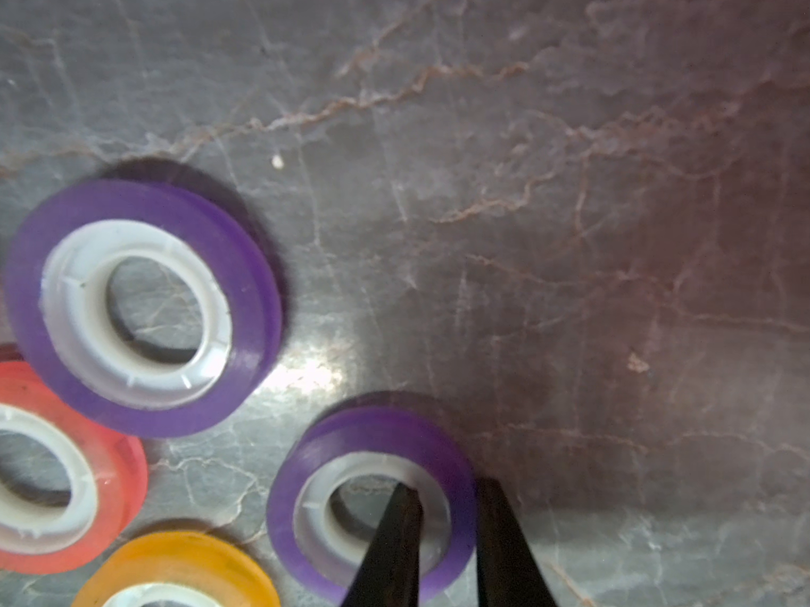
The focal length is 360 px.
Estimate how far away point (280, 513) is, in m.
0.09
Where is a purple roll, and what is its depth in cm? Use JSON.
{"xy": [105, 221], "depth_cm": 7.3}
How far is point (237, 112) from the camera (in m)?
0.07
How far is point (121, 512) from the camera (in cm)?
9.0
